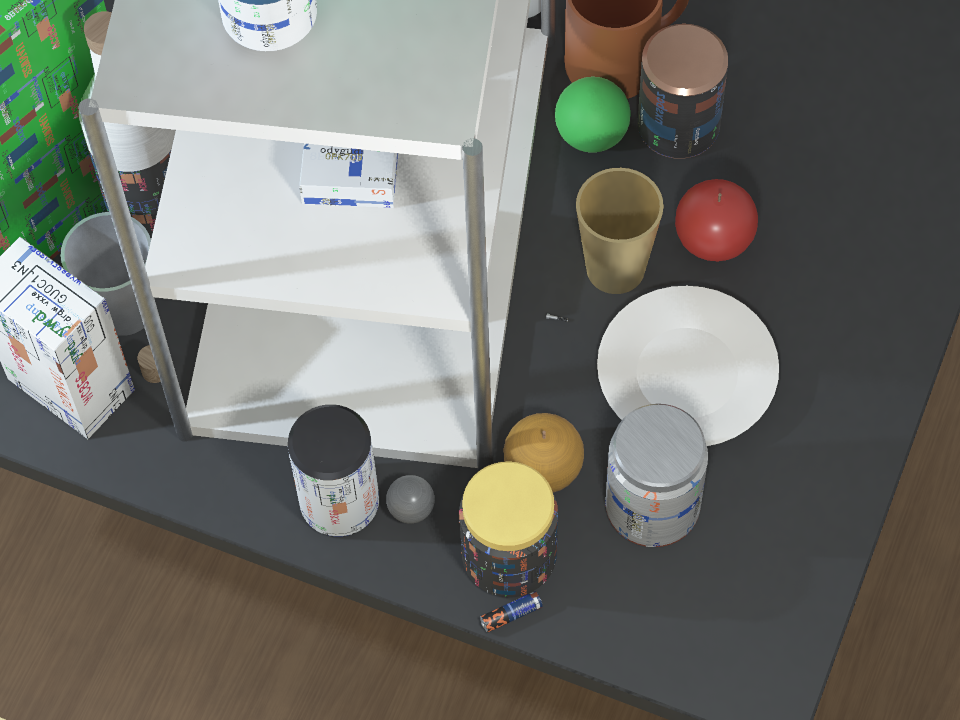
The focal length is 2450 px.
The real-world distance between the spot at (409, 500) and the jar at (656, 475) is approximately 0.7 ft.
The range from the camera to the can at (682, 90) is 6.8 ft.
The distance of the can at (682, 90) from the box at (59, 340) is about 1.9 ft.
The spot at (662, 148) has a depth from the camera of 7.1 ft.
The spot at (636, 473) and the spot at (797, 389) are 0.8 ft apart.
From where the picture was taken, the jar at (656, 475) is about 6.3 ft away.
